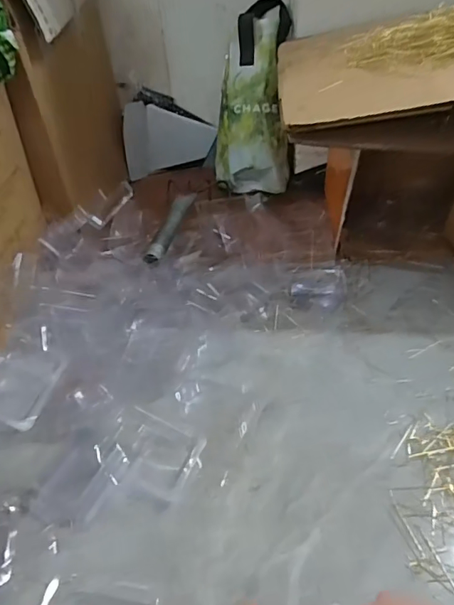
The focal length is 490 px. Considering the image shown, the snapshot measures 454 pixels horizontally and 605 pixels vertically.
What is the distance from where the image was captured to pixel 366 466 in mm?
454

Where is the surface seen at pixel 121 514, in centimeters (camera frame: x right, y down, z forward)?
(-9.1, 18.3, 42.8)

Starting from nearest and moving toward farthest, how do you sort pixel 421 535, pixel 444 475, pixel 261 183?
pixel 421 535
pixel 444 475
pixel 261 183

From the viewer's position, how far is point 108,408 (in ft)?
1.634

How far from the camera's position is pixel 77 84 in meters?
0.778

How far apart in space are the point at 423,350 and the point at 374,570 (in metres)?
0.266

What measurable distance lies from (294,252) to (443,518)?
408 mm

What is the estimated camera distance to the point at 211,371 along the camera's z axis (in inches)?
21.46

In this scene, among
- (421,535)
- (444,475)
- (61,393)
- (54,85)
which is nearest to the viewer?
(421,535)

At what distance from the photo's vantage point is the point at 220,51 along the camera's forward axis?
0.954m

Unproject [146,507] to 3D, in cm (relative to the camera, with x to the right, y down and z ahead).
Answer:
(-7.0, 17.9, 43.1)

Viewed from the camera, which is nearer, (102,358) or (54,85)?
(102,358)

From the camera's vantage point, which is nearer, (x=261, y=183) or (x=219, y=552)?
(x=219, y=552)

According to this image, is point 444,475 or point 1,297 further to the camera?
point 1,297

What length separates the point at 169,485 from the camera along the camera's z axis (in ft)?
1.459

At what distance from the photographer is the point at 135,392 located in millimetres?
517

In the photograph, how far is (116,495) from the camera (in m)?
0.440

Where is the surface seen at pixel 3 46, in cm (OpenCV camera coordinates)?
(-26.1, -30.0, 58.0)

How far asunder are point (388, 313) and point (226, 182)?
42.6cm

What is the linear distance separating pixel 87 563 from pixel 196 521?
0.092 metres

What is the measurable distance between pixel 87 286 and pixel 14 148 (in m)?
0.234

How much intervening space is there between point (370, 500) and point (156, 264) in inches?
14.95

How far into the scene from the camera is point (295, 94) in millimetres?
596
